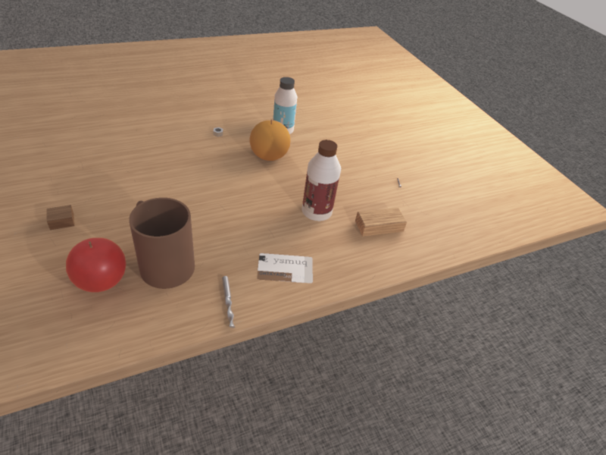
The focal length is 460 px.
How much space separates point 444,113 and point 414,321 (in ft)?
3.13

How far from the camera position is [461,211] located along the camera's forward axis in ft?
2.90

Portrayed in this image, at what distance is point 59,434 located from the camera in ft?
4.59

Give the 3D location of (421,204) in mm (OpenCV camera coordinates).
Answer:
(226, -44, 885)

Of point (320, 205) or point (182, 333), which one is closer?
point (182, 333)

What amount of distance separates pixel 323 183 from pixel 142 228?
0.29 metres

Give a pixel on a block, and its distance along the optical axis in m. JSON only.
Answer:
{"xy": [60, 217], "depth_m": 0.734}

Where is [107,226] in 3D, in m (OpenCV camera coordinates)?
(-0.318, -0.002, 0.757)

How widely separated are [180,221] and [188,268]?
69mm

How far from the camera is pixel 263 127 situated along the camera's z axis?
88.6 centimetres

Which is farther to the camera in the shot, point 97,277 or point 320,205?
point 320,205

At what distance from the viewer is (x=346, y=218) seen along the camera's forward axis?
83.3 cm

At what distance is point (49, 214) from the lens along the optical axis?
28.95 inches

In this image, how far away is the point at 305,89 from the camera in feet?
3.81

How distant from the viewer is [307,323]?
1.78m

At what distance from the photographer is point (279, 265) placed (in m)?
0.73

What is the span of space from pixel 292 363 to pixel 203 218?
999 mm

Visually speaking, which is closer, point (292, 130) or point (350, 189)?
point (350, 189)

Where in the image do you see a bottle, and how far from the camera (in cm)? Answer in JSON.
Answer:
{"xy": [285, 104], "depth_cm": 95.3}
